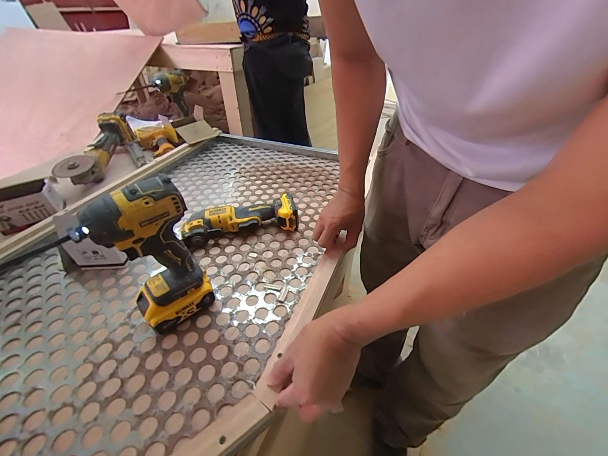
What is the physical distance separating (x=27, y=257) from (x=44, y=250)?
32mm

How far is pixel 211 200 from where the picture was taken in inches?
30.16

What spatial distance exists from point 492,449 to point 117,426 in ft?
3.52

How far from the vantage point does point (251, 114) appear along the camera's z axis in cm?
172.2

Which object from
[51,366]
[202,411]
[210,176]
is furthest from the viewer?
[210,176]

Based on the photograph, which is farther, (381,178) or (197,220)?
(197,220)

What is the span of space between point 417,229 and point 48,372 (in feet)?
2.10

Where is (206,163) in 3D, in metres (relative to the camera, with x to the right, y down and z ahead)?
(-0.343, -0.227, 0.929)

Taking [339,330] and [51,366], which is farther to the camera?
[51,366]

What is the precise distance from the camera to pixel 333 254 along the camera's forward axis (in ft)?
1.72

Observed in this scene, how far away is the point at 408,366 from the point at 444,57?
64.3 cm

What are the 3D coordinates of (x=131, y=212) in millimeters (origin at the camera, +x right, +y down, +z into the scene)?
(-212, -19, 324)

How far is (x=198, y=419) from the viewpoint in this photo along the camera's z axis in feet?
1.17

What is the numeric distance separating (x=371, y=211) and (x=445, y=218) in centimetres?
17.5

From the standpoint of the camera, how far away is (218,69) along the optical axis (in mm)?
1515

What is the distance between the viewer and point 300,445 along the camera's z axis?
0.78 meters

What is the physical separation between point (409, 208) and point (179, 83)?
3.403 feet

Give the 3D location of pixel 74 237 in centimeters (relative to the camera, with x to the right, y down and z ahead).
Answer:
(-27.5, 1.2, 31.4)

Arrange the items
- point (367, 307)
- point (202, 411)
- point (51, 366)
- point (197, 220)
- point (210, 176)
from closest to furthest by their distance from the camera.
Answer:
point (367, 307) < point (202, 411) < point (51, 366) < point (197, 220) < point (210, 176)

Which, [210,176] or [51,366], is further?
[210,176]

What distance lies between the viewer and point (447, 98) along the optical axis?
0.24m

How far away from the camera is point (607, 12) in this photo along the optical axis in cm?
12.3

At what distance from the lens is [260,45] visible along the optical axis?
124.4cm
